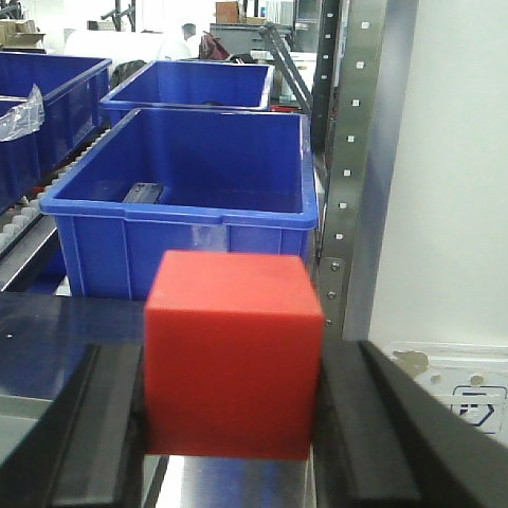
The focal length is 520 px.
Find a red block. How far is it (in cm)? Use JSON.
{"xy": [235, 320], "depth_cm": 9.3}
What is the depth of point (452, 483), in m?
0.065
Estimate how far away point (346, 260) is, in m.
0.772
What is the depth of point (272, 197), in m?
1.045
